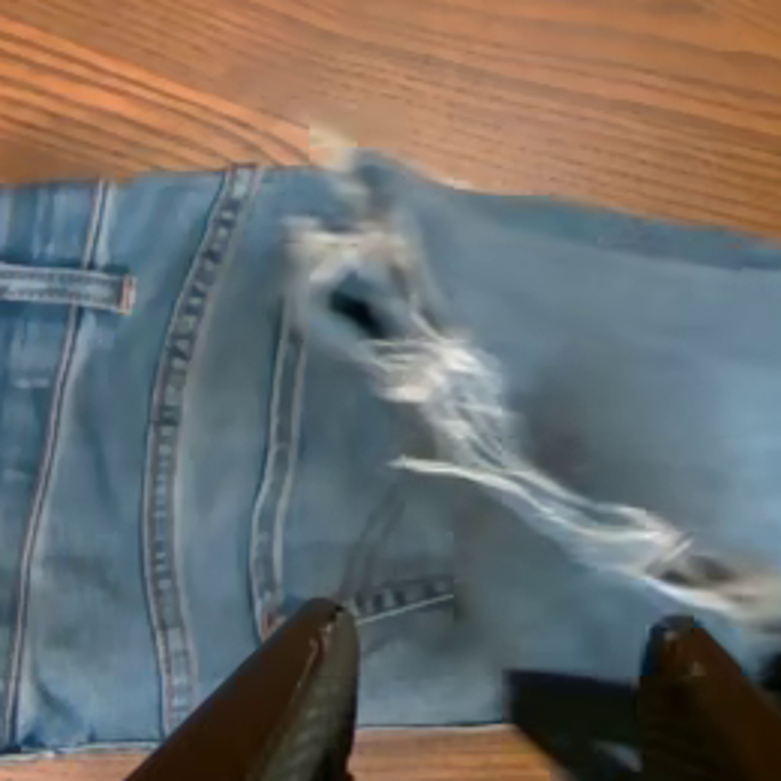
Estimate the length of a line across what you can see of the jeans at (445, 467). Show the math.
Actual size: about 21.5 cm
Opposite edges: (423, 179), (466, 721)
Size in pixels = sqrt((466 - 423)^2 + (721 - 179)^2) = 544 px
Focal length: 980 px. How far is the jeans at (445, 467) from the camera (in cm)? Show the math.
Depth = focal length * actual size / size in pixels = 980 * 21.5 / 544 = 38.7 cm
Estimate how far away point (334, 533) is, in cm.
35.9
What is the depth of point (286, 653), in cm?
8.0
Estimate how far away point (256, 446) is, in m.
0.350
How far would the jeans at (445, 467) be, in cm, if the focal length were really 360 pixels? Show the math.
Depth = focal length * actual size / size in pixels = 360 * 21.5 / 544 = 14.2 cm
